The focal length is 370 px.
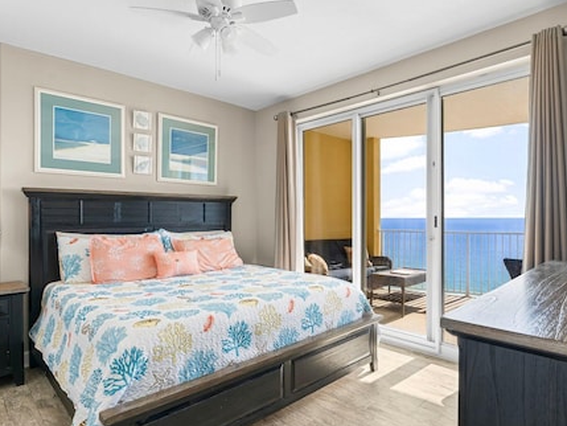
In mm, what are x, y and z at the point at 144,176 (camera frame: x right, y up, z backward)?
(-1478, 389, -4052)

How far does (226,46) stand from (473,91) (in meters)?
2.08

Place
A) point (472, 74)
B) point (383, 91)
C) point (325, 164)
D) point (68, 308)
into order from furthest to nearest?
point (325, 164) → point (383, 91) → point (472, 74) → point (68, 308)

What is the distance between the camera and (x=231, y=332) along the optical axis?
2.10 m

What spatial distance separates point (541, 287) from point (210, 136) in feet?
13.0

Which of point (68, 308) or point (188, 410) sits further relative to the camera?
point (68, 308)

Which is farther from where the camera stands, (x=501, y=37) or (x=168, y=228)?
(x=168, y=228)

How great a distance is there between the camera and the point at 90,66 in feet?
12.2

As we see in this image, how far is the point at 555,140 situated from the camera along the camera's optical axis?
2363 millimetres

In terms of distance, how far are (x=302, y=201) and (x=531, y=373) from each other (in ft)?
12.6

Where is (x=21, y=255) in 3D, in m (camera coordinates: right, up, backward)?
(-2.26, -0.37, -3.33)

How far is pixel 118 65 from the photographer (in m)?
3.68

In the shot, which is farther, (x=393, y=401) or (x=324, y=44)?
(x=324, y=44)

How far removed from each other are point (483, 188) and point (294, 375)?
2226 millimetres

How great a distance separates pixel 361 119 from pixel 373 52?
82 centimetres

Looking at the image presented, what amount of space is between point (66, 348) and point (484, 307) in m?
2.33

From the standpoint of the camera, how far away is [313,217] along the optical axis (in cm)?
455

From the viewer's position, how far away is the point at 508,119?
2966 millimetres

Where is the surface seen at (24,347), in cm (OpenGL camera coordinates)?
(-203, -106, -303)

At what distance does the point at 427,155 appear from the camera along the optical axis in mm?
3303

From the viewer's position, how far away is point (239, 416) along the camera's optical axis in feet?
6.89

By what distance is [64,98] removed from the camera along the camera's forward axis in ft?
11.6

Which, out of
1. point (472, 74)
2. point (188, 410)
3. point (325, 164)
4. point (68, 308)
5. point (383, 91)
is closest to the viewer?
point (188, 410)
